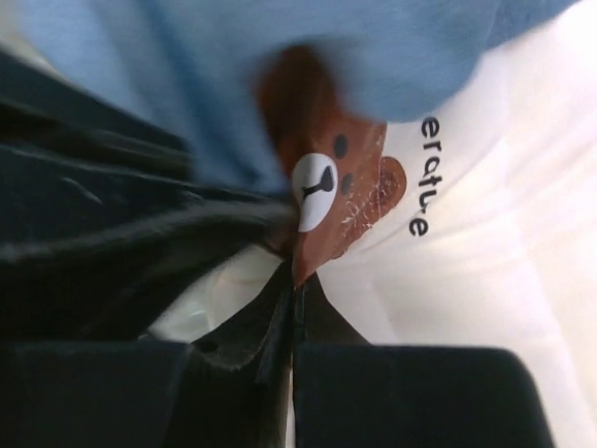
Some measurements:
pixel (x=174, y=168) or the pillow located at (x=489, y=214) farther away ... pillow located at (x=489, y=214)
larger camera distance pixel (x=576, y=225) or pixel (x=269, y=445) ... pixel (x=576, y=225)
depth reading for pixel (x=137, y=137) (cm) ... 6.9
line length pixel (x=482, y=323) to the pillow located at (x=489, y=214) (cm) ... 5.7
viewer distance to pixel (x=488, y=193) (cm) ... 20.0
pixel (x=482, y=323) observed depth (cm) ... 20.6
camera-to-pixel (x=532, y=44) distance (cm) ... 18.3
